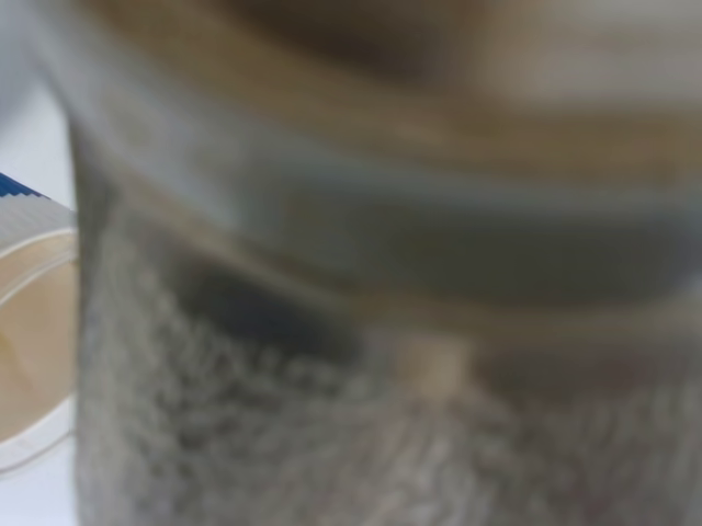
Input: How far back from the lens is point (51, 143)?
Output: about 20.0cm
